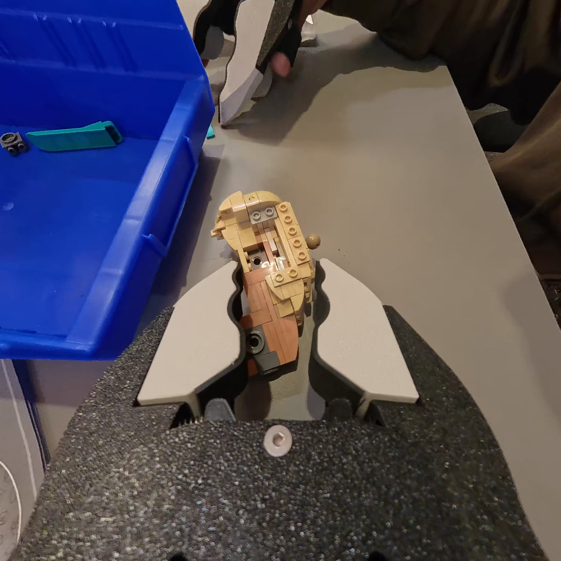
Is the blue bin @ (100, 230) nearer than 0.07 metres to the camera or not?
No
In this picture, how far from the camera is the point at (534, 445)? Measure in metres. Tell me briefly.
The distance from the camera to the point at (534, 445) is 0.13 metres.
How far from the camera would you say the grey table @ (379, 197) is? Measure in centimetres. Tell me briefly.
In this image, the depth of the grey table @ (379, 197) is roughly 20 centimetres.
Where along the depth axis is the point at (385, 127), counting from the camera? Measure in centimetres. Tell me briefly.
The distance between the lens and the point at (385, 127) is 23 centimetres.
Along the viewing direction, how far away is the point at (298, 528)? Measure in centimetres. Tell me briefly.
The point at (298, 528) lies at roughly 4 centimetres from the camera.
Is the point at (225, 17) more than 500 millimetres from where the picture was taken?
No
